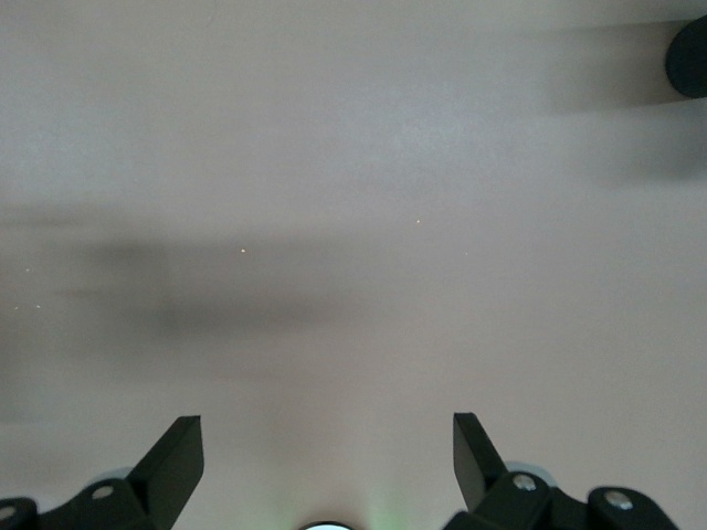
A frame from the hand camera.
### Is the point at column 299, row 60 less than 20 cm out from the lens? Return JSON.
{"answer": false}

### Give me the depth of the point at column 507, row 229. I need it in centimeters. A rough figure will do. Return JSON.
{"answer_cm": 58}

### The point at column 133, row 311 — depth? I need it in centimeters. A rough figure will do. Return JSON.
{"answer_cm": 62}

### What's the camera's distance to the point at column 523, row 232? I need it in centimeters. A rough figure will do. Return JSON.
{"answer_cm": 58}

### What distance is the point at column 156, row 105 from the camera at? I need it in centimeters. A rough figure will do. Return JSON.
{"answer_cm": 56}

